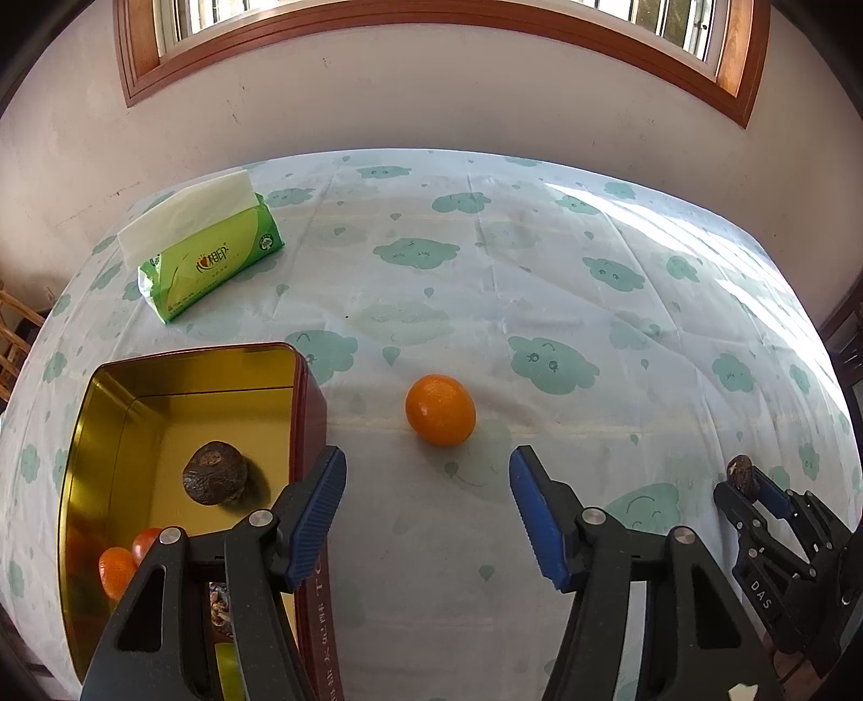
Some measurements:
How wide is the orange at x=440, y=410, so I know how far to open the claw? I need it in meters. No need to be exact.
Around 0.04 m.
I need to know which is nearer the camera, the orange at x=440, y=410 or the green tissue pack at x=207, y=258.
The orange.
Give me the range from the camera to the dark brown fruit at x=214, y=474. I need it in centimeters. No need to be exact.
Around 14 cm.
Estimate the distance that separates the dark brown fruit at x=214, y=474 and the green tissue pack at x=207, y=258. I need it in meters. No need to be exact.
Around 0.18 m.
